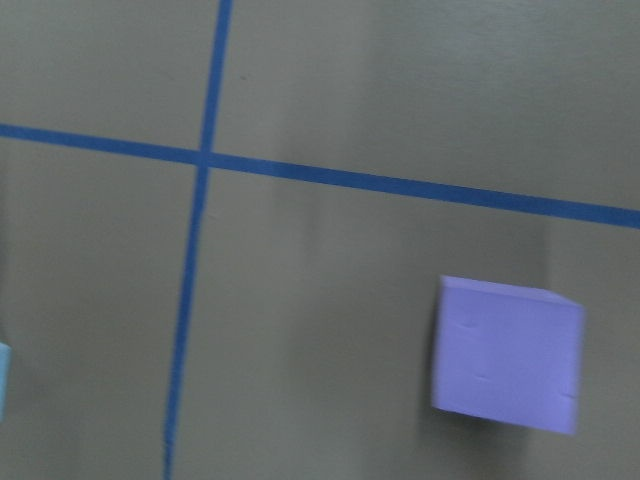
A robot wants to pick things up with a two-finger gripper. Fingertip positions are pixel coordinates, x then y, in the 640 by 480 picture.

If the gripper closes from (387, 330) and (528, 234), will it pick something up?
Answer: No

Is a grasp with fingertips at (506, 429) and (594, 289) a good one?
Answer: Yes

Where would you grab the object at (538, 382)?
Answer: [[416, 331], [583, 354]]

